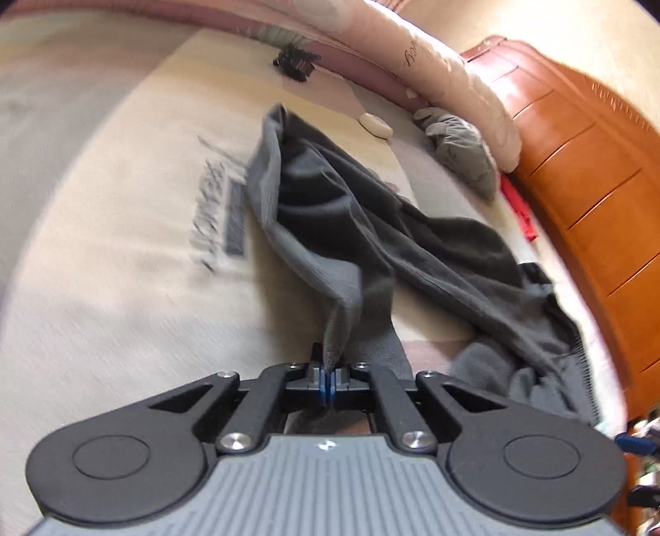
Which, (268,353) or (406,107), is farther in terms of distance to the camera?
(406,107)

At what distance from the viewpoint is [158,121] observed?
21.2 centimetres

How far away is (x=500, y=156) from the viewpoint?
811 millimetres

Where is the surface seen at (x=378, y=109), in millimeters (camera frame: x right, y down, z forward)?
(107, -344, 555)

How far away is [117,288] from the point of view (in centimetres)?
12.6

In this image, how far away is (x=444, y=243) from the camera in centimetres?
30.0

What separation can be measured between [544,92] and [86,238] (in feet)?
4.878

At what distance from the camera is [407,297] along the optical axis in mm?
239

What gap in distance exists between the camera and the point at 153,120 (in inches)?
8.21

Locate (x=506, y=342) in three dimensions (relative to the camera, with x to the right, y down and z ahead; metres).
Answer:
(0.161, 0.057, 0.239)

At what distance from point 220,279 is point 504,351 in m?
0.239

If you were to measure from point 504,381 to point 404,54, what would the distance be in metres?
0.669

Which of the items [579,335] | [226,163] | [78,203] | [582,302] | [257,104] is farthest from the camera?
[582,302]

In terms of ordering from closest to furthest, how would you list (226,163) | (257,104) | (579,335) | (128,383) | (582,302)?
1. (128,383)
2. (226,163)
3. (257,104)
4. (579,335)
5. (582,302)

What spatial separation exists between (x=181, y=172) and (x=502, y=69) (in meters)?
1.577

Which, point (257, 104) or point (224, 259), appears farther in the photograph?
point (257, 104)

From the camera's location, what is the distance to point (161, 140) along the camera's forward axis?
0.656ft

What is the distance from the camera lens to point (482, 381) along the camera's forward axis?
0.202m

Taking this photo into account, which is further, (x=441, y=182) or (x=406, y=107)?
(x=406, y=107)

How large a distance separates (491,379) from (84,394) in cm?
26.1

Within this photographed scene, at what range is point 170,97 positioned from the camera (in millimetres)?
240

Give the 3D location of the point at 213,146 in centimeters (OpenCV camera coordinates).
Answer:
(-9.4, -11.0, 22.9)

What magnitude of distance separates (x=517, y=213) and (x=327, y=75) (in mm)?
568
